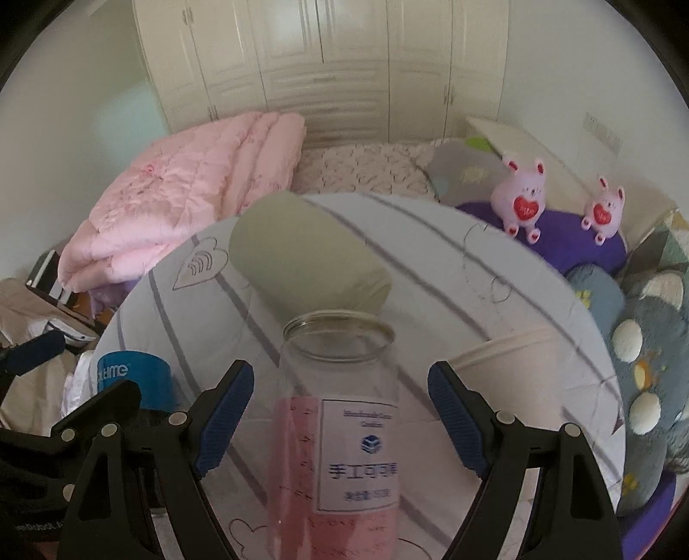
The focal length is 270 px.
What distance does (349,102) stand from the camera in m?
1.332

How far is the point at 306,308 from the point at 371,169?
1.083 metres

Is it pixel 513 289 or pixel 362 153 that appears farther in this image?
pixel 362 153

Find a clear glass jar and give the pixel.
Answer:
(340, 431)

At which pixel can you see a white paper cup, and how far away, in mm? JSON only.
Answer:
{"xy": [513, 371], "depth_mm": 106}

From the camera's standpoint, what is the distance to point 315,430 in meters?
0.100

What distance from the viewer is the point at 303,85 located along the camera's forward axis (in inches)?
48.52

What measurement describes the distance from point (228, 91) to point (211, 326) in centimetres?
178.0

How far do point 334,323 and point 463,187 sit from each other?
2.890 ft

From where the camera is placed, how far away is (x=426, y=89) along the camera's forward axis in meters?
1.216

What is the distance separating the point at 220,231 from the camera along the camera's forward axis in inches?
10.48

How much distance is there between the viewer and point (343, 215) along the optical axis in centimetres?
26.5

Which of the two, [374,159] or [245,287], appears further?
[374,159]

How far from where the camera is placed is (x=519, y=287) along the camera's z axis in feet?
0.651

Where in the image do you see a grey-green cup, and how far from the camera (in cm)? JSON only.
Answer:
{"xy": [306, 263], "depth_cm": 15.3}

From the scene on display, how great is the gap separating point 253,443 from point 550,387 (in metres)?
0.180

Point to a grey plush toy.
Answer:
(646, 358)

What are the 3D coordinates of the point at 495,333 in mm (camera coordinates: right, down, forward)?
(121, 29, 179)

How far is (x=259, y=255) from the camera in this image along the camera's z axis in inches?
6.42

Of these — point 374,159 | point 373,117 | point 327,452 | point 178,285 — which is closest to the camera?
point 327,452

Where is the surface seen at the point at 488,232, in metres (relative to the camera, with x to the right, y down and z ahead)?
(0.155, -0.066, 0.240)
